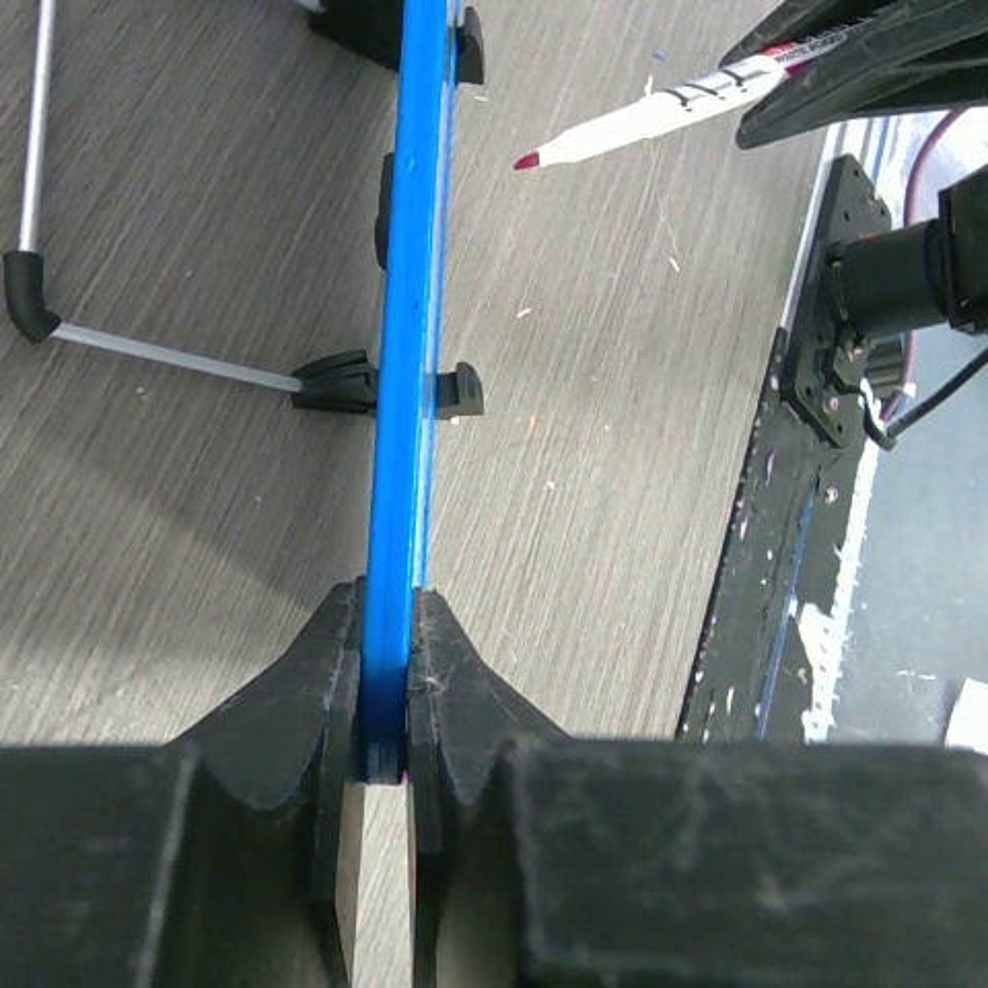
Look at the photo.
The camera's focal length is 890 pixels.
- Robot self-check: advance 7 cm in gripper direction; still short of the bent metal leg located at (x=33, y=184)? Write 1 for yes and 0 for no.
- 1
- Could you work out how far sideways the hand must move to line up with the bent metal leg located at (x=33, y=184)?
- About 10.6 cm to the left.
- left or right for the red-tipped marker located at (x=647, y=120)
- Right for the red-tipped marker located at (x=647, y=120).
- Estimate how much forward motion is left before the fingertips draw even with the red-tipped marker located at (x=647, y=120).
- About 13.6 cm, forward only.
- Ignoring left-right and up-down, how far ahead of the fingers along the gripper's pointing direction is the whiteboard located at (x=414, y=309)?
- It's 1.1 cm.
- Verify: TCP axis passes within 2 cm of the whiteboard located at (x=414, y=309). Write 1 for yes and 0 for no.
- 0
